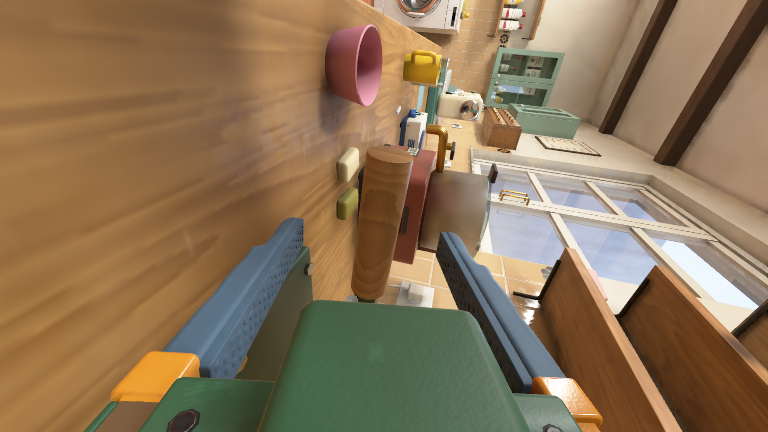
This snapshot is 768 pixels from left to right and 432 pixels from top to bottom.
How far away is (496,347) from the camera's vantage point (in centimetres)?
9.0

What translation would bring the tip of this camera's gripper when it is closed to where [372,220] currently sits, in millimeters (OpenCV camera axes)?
(1, -11, -10)

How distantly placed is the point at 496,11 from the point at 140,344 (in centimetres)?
386.2

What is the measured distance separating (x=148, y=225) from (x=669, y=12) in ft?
11.697

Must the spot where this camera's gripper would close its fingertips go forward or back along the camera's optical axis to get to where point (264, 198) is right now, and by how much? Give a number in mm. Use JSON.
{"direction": "forward", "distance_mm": 57}

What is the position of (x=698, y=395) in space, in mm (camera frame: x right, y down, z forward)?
(523, 298, 461)

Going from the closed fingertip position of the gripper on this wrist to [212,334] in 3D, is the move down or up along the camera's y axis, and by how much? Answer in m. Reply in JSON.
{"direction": "down", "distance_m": 0.020}

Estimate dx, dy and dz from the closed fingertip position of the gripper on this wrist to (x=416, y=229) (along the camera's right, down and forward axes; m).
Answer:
(0.063, 0.010, 0.305)

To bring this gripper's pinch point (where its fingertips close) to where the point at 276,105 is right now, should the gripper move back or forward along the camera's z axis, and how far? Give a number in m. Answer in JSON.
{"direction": "forward", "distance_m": 0.049}

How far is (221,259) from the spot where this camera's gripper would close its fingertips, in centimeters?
10.8

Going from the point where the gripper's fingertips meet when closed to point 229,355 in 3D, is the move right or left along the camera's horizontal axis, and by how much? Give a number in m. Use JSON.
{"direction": "left", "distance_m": 0.036}

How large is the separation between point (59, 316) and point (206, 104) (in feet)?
0.380

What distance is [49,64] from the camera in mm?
94

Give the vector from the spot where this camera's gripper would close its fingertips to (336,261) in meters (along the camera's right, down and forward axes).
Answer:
(-0.068, 0.059, 0.273)

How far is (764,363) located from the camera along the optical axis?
1.839ft

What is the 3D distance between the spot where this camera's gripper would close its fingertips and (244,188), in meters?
0.104

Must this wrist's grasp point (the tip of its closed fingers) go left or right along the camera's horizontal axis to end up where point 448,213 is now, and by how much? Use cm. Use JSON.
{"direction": "right", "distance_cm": 11.5}

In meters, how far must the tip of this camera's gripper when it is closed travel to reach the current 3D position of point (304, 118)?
0.156

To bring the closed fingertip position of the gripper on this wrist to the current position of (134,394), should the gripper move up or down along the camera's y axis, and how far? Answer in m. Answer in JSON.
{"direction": "down", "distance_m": 0.024}

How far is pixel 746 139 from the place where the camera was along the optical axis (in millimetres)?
1472
